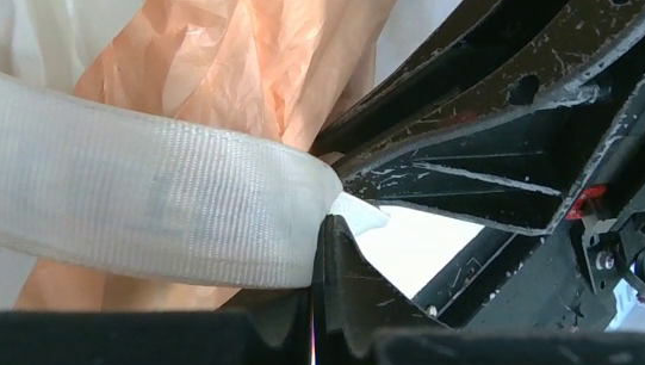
The camera is separated from the point at x=334, y=277 by 10 centimeters.
The direct distance between the point at x=630, y=247 and the point at x=559, y=96 works out to 31 centimeters.
The picture puts the point at x=630, y=247 at a depth of 38 centimeters.
From where the picture was taken, the point at x=538, y=2 is about 14 centimeters away.
The range from the camera to the point at x=559, y=96 is 13 centimeters.
